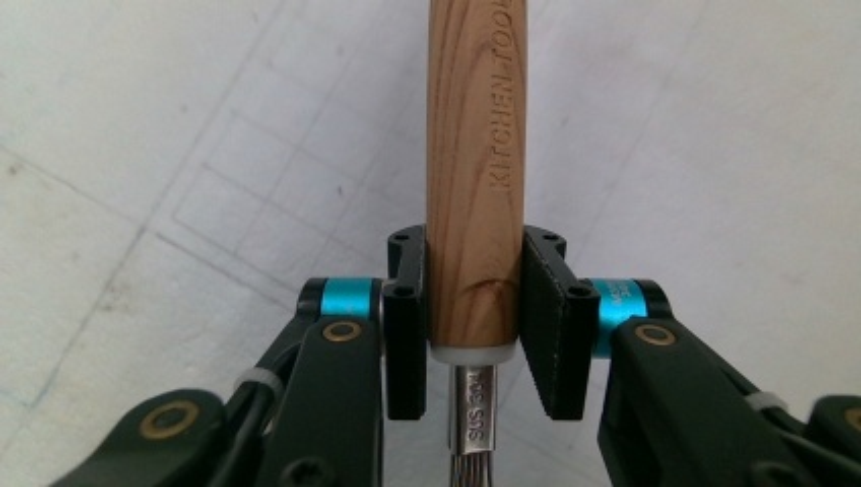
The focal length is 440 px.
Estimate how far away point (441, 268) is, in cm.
8.3
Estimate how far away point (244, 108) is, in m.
0.143
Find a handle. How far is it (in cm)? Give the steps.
Pixel: (476, 76)
Edge pixels: (429, 173), (522, 175)
Size in the image = √((522 - 429)² + (175 - 173)²) = 93 px
True size ≈ 1.7 cm
Depth = focal length · true size / size in the image = 440 · 1.7 / 93 = 8.0 cm
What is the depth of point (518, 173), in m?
0.082
